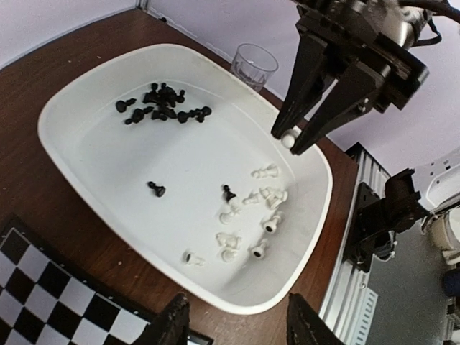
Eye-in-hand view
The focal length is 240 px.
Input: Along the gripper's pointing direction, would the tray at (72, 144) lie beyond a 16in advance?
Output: No
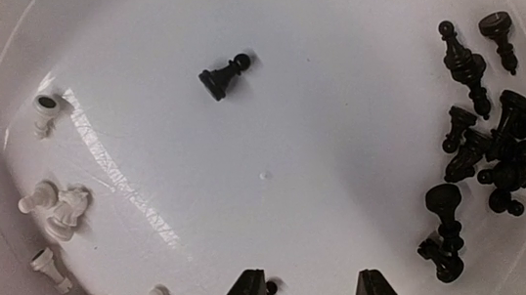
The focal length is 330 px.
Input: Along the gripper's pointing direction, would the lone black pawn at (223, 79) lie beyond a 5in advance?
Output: No
